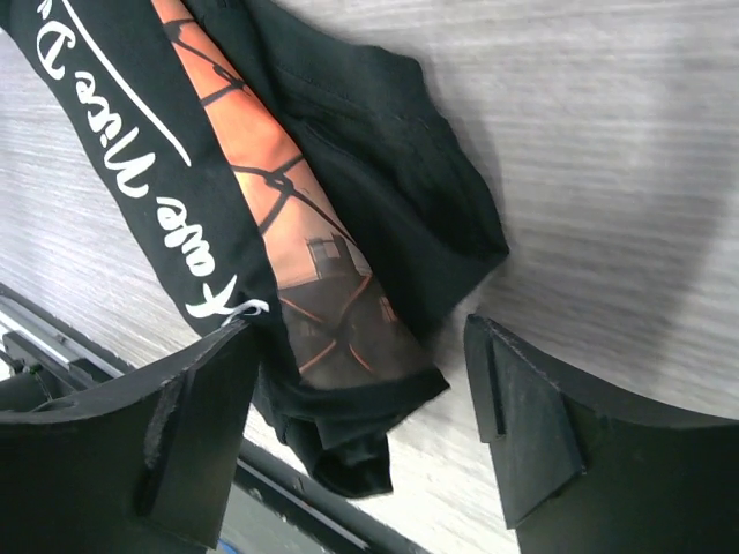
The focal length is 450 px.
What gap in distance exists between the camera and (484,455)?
164 millimetres

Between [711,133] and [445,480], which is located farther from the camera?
[445,480]

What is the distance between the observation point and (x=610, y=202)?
0.391ft

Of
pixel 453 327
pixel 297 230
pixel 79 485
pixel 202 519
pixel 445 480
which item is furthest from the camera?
pixel 445 480

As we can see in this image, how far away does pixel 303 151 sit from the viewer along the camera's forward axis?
0.499 ft

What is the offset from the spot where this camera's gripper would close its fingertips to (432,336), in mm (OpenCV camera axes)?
(25, 4, 14)

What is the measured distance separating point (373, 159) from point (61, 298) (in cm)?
33.4

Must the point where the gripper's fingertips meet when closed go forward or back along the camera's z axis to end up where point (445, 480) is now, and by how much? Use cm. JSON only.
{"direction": "forward", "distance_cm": 2.8}

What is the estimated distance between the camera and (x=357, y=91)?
0.473 ft

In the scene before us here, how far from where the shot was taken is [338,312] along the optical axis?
0.444 ft

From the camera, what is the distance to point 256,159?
139 mm

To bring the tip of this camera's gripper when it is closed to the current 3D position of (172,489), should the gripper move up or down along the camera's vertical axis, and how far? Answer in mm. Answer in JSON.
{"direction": "down", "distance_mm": 24}

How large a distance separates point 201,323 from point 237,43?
0.318 ft

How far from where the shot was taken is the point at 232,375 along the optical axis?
124 millimetres

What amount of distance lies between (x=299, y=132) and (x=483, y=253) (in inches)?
2.89

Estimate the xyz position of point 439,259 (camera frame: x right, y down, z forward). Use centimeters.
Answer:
(2.1, -0.5, 14.0)

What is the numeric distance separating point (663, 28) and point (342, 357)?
0.116 metres

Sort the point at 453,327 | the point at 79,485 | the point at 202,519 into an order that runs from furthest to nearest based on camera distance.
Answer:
the point at 453,327
the point at 202,519
the point at 79,485

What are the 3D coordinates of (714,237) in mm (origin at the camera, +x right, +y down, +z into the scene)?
(83, -9, 108)

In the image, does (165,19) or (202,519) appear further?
(165,19)

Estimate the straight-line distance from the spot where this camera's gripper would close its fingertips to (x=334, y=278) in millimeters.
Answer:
23

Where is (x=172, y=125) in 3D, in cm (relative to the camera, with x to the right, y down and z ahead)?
(-6.3, -4.8, 14.3)

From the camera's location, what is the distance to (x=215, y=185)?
0.140 metres

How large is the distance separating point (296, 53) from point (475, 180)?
77 millimetres

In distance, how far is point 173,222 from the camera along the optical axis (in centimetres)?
14.7

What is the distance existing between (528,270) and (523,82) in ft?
0.176

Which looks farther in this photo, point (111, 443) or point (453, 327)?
point (453, 327)
